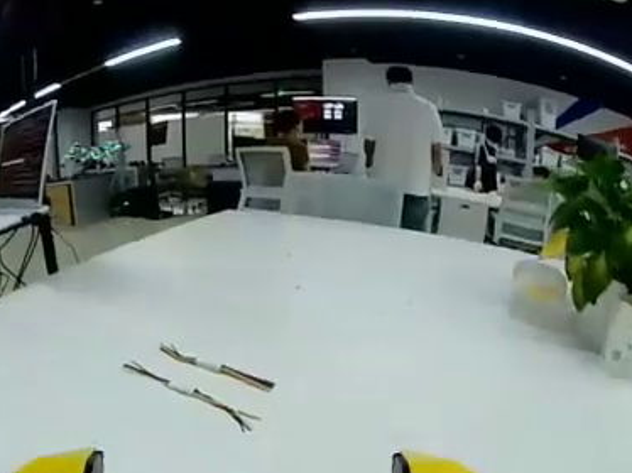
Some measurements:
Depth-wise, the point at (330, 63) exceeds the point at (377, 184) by 388 centimetres.
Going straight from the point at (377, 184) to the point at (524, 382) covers 92 centimetres.
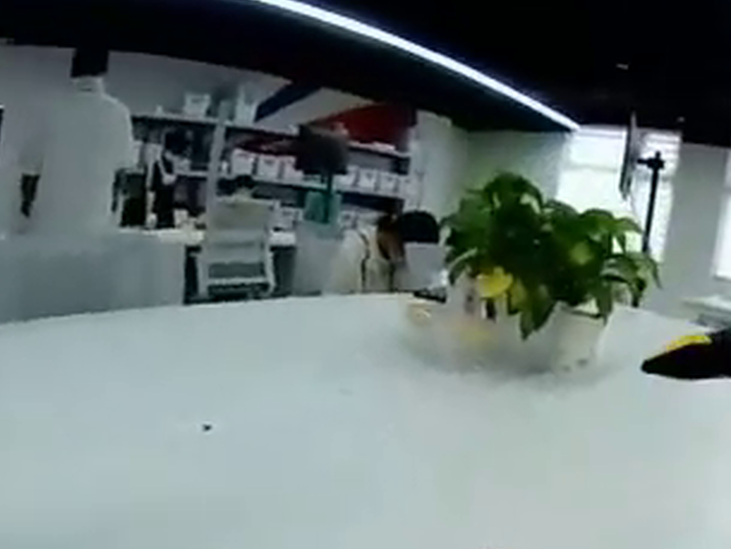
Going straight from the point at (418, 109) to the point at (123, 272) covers 569 centimetres.
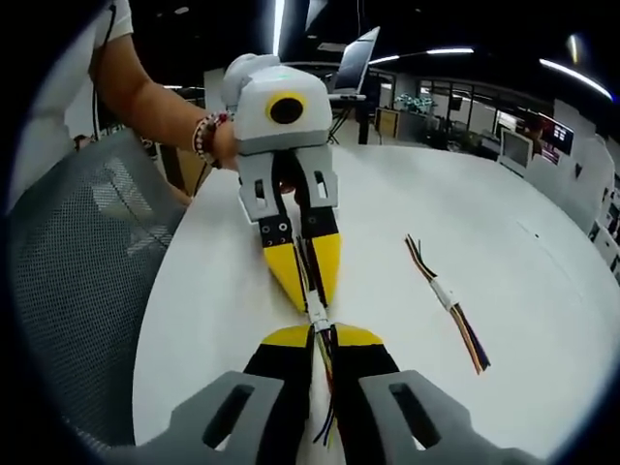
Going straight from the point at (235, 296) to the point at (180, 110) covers 25 centimetres.
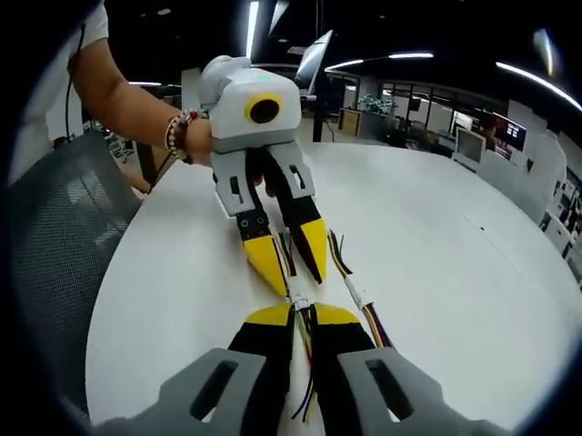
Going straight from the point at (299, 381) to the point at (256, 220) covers 12 centimetres.
